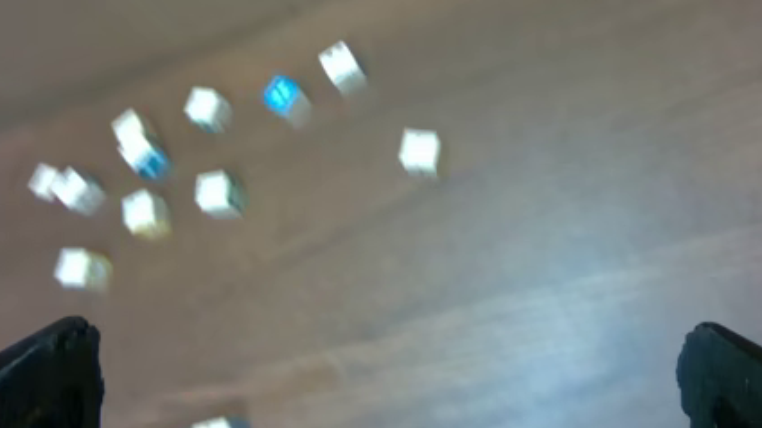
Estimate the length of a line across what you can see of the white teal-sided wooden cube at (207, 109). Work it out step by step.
True size ~ 4.9 cm
Edges: (187, 99), (229, 120)
Size in the image = sqrt((229 - 187)**2 + (120 - 99)**2) = 47 px
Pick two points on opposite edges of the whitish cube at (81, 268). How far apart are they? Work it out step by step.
True size ~ 5.0 cm
Edges: (57, 267), (110, 271)
Size in the image = sqrt((110 - 57)**2 + (271 - 267)**2) = 53 px
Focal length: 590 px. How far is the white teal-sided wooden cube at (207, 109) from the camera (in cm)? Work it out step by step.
Distance from the camera = focal length * true size / size in the image = 590 * 4.9 / 47 = 61.5 cm
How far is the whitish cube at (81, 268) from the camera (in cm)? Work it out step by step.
Distance from the camera = focal length * true size / size in the image = 590 * 5.0 / 53 = 55.7 cm
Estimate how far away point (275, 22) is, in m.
0.671
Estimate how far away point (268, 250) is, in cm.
54.9
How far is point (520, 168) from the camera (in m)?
0.504
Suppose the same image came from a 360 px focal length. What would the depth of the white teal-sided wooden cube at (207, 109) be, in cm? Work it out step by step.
Distance from the camera = focal length * true size / size in the image = 360 * 4.9 / 47 = 37.5 cm
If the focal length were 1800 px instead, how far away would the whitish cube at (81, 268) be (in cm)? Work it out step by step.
Distance from the camera = focal length * true size / size in the image = 1800 * 5.0 / 53 = 169.8 cm
